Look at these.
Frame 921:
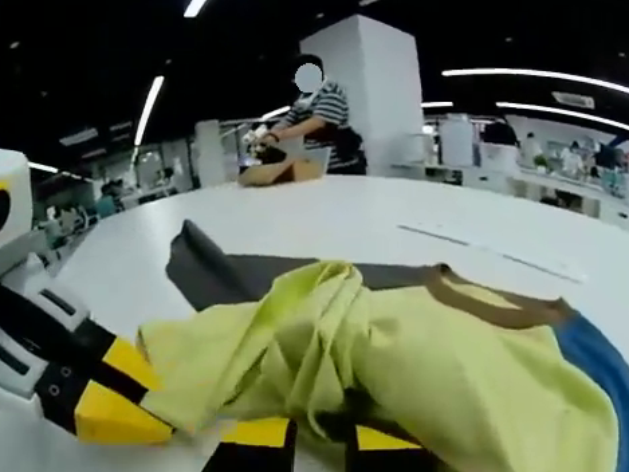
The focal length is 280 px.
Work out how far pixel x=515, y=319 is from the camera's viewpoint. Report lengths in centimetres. approx. 16.8 cm
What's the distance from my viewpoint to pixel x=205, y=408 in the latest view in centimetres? approx. 10.9 cm
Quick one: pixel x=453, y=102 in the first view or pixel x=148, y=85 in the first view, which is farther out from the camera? pixel x=453, y=102 in the first view
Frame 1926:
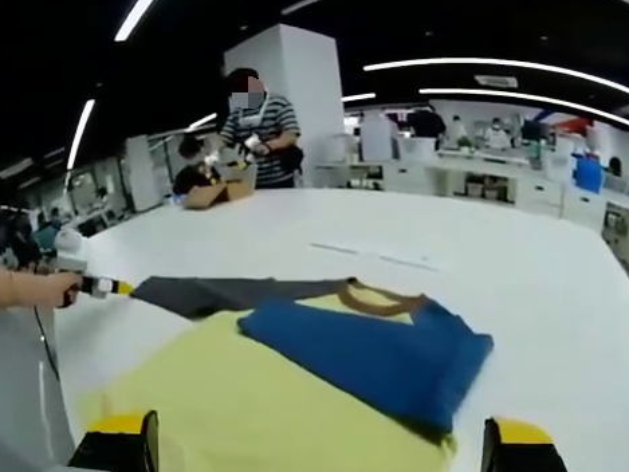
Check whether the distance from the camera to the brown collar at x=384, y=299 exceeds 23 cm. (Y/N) Y
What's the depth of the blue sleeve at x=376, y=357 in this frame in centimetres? approx. 27.1 cm
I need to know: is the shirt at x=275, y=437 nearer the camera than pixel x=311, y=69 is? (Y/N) Y
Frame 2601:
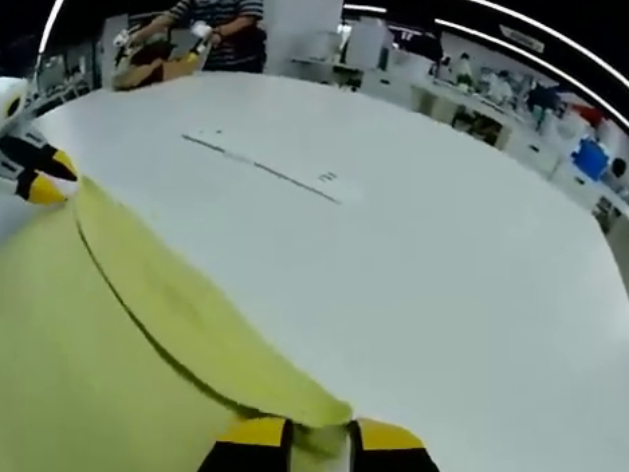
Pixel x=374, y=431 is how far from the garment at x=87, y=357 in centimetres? approx. 15.2 cm
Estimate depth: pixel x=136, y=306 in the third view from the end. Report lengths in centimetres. approx. 25.3 cm
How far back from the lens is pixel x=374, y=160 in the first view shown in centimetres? approx. 265.3 cm
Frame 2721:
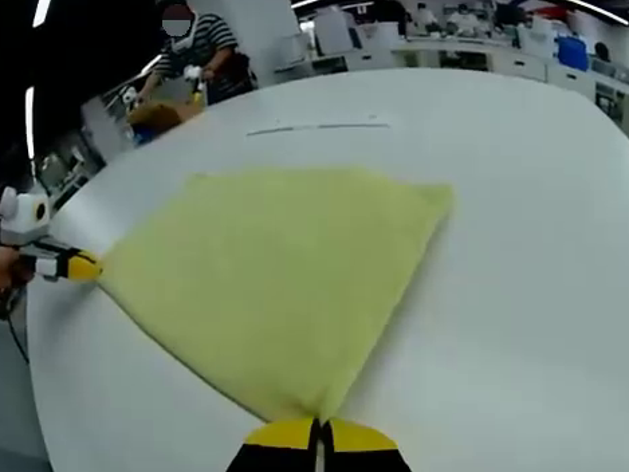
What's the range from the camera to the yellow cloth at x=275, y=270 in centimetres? approx. 18.1 cm
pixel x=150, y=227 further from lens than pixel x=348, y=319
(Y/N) Y
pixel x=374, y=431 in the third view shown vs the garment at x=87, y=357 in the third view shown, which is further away the garment at x=87, y=357 in the third view shown
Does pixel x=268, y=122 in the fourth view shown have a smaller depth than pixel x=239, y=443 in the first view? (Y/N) N
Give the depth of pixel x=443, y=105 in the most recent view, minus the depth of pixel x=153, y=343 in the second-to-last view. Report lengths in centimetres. 28.7 cm
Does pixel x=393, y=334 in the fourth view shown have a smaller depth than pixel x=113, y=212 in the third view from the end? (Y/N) Y
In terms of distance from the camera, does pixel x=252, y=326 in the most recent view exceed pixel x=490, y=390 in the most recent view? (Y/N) Y
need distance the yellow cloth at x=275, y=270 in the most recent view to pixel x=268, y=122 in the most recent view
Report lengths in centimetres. approx. 46.9 cm
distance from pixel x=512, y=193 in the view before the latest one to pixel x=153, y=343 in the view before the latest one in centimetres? approx. 51.6 cm
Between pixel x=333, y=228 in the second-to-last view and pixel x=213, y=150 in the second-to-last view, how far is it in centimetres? approx. 21.2 cm
